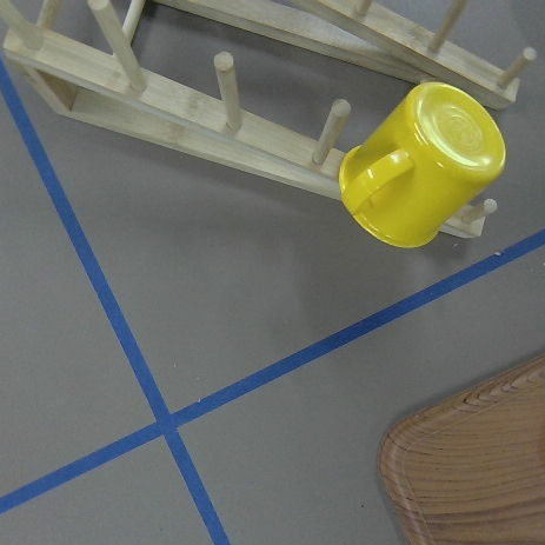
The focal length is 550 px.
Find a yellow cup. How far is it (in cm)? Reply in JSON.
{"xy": [432, 155], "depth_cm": 27.8}
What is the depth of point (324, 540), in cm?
37.2
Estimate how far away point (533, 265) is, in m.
0.396
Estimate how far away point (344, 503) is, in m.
0.374
